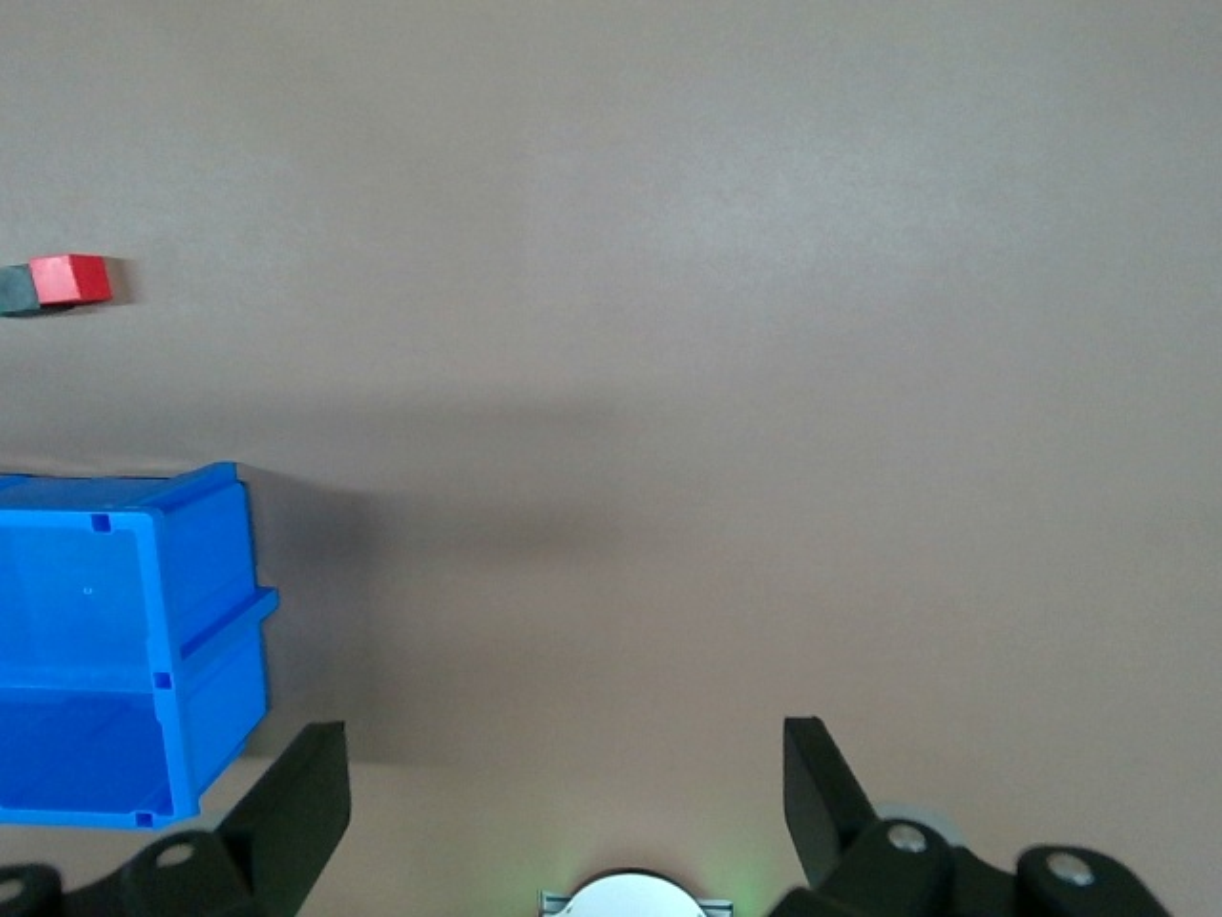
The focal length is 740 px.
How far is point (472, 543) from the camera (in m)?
0.644
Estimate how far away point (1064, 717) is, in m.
0.645
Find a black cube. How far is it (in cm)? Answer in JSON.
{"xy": [16, 287], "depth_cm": 58.4}
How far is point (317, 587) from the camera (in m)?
0.664
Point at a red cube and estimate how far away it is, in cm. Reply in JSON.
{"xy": [71, 281], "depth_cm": 57.8}
